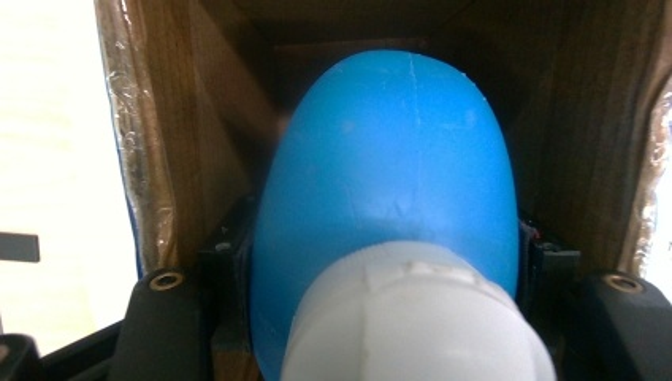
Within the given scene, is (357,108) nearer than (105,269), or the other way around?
(357,108)

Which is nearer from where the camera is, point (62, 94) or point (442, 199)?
point (442, 199)

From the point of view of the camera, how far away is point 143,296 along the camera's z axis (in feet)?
0.21

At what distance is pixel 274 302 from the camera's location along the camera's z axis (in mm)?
74

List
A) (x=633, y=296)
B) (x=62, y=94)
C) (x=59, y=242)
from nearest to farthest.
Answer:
(x=633, y=296)
(x=62, y=94)
(x=59, y=242)

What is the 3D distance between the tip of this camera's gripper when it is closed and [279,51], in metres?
0.15

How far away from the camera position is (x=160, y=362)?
0.05 metres

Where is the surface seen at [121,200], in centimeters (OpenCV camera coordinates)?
(-15.3, 0.7, 24.3)

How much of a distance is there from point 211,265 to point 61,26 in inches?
9.63

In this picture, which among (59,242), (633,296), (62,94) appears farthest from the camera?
(59,242)

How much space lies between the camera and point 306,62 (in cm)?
21.8

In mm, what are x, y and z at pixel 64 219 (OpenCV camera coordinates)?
(-198, 21, 249)

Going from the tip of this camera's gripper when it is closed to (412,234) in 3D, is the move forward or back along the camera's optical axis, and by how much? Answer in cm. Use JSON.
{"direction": "back", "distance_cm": 4.4}

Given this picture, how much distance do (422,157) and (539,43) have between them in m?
0.05

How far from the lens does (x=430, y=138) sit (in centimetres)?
7.3

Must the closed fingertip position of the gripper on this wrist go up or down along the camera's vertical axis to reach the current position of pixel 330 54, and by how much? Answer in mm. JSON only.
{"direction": "up", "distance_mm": 94}

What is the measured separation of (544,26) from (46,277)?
0.34 metres

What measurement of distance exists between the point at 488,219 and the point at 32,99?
29.4 centimetres

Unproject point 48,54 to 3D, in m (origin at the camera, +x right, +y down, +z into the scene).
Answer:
(-0.190, -0.090, 0.225)

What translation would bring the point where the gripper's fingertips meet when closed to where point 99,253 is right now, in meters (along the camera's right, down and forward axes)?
(-0.185, 0.038, 0.138)

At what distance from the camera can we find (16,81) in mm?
229

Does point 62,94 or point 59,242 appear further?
point 59,242

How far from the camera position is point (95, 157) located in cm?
23.6

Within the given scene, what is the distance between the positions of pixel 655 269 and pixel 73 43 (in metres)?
0.43

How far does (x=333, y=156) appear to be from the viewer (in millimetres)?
72

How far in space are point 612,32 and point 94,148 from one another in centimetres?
27.7

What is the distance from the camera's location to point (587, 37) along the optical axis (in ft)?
0.24
